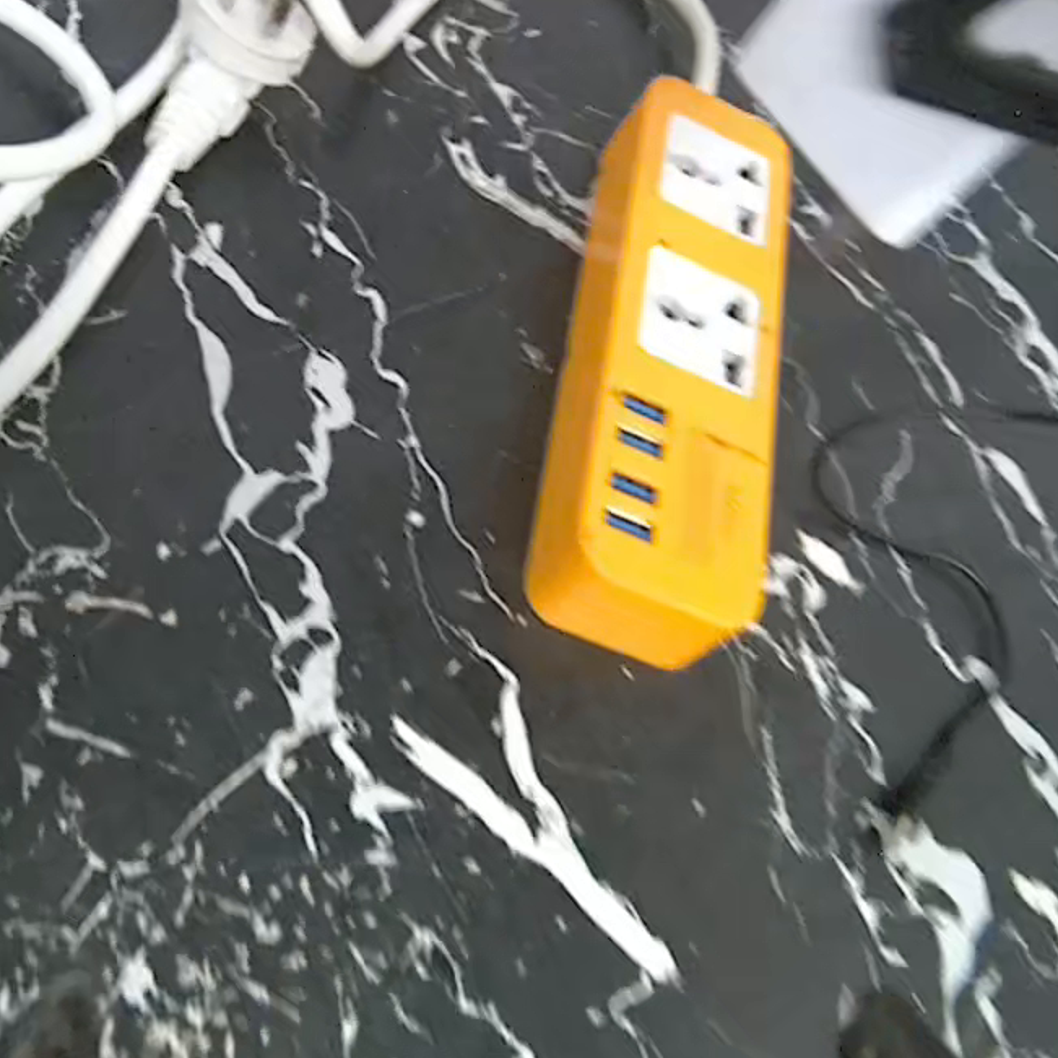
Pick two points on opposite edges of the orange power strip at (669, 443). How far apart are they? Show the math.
Physical size ≈ 15.7 cm
Edge pixels: (633, 657), (728, 106)
Size in pixels = √((728 − 633)² + (657 − 106)²) = 559 px
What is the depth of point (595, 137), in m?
0.348
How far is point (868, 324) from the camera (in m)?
0.355
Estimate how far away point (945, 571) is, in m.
0.321
